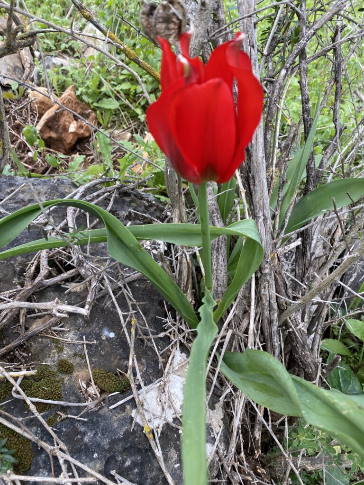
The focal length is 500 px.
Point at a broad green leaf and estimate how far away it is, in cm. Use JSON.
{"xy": [299, 167], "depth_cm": 39.1}
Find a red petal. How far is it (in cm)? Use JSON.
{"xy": [245, 98], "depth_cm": 23.9}
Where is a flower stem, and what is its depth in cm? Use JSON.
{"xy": [205, 235], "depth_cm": 29.0}
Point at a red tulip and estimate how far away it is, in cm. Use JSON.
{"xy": [206, 110], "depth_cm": 22.9}
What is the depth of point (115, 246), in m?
0.342
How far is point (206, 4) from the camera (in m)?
0.321
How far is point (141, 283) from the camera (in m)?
0.435
